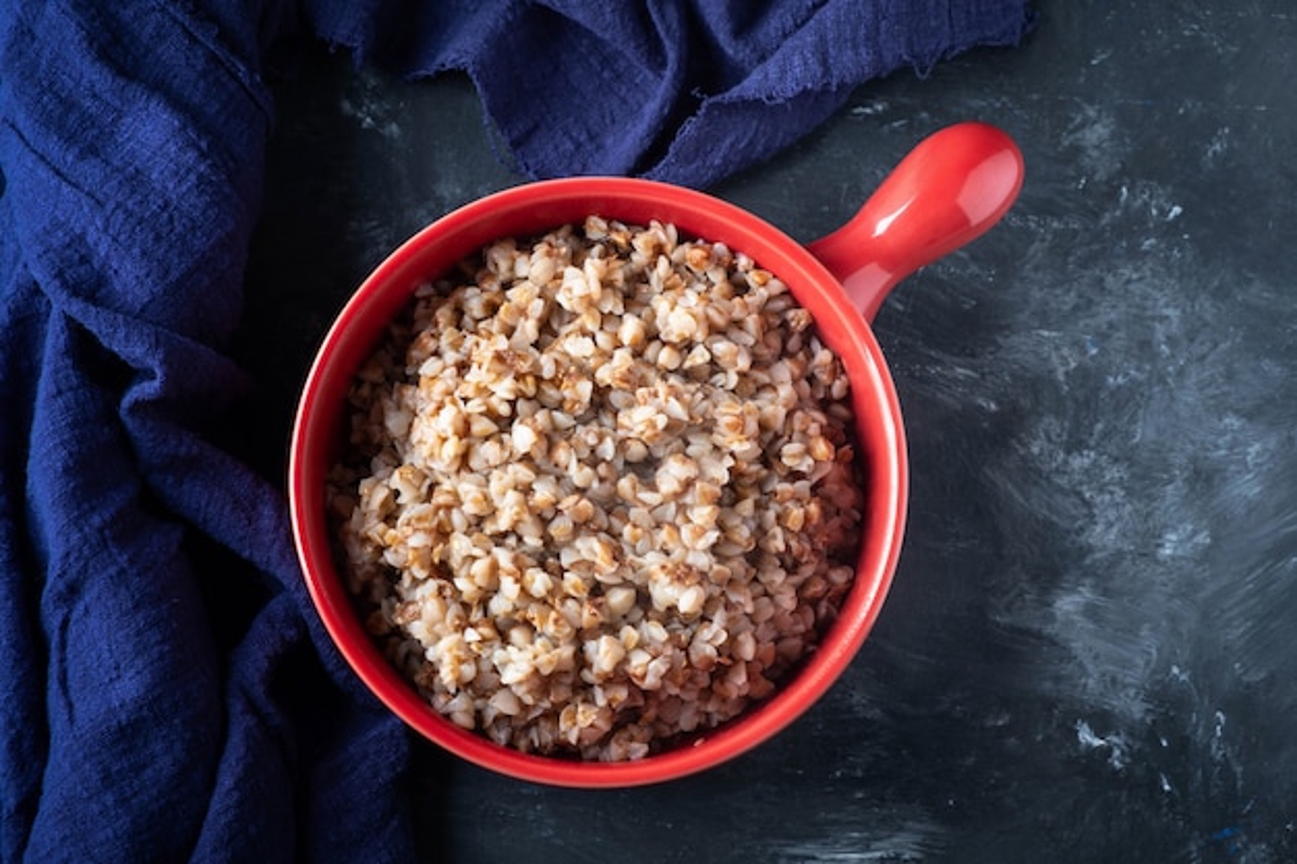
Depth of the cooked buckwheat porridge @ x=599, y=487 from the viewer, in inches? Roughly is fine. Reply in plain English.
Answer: The distance from the camera to the cooked buckwheat porridge @ x=599, y=487 is 18 in.
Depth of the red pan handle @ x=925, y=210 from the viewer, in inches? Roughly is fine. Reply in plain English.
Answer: The distance from the camera to the red pan handle @ x=925, y=210 is 18 in.
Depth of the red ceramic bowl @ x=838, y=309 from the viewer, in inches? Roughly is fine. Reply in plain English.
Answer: The distance from the camera to the red ceramic bowl @ x=838, y=309 is 18 in.
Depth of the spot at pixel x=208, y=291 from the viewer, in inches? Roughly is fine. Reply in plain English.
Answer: The distance from the camera to the spot at pixel x=208, y=291 is 19 in.
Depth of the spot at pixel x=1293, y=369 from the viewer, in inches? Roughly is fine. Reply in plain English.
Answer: The distance from the camera to the spot at pixel x=1293, y=369 is 21 in.
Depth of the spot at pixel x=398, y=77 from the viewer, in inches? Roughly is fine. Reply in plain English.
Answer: The distance from the camera to the spot at pixel x=398, y=77 is 21 in.
